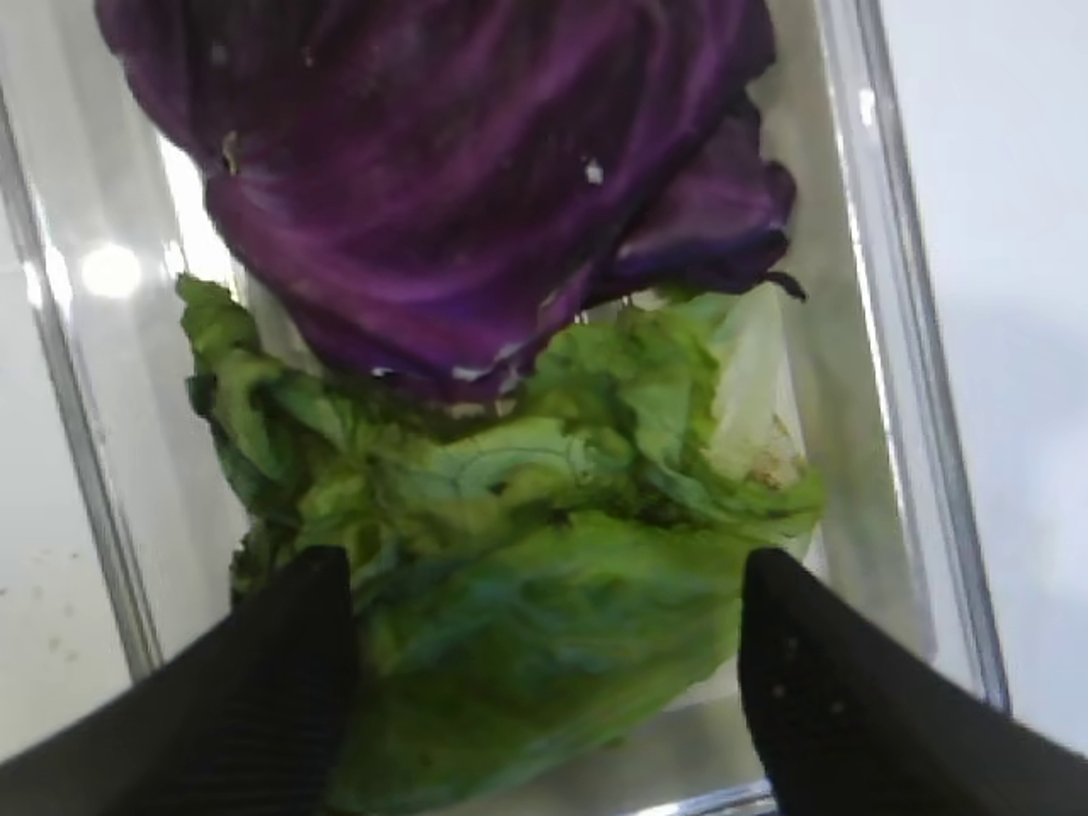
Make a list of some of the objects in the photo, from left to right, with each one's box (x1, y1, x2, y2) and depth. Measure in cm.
1. clear plastic container: [0, 0, 1006, 816]; 16.9 cm
2. purple cabbage: [97, 0, 794, 400]; 13.3 cm

